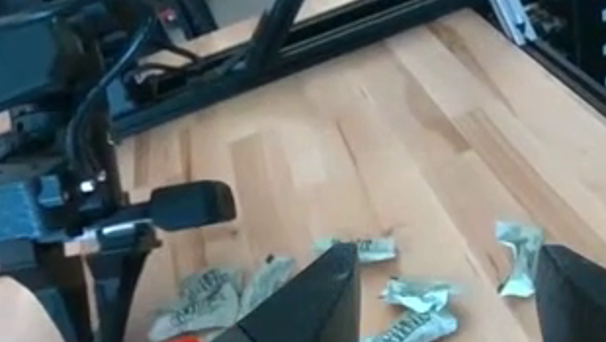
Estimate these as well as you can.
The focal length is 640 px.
Q: Camera distance of the spot at pixel [503, 157] (cm)? Digits only.
A: 43.9
Q: how far between the spot at pixel [16, 231] and the spot at pixel [77, 171]
Use cm. Digits only.
A: 4.3
Q: If you measured from the camera, how much farther would the spot at pixel [446, 28] be than the spot at pixel [16, 231] (cm)? Digits only.
A: 25.9
Q: How much farther than the spot at pixel [77, 171] is the spot at pixel [202, 176] from the camera (cm)? Digits only.
A: 18.1
Q: What's the distance between the spot at pixel [503, 157] and the spot at pixel [202, 176] (cm)? Digits only.
A: 24.9
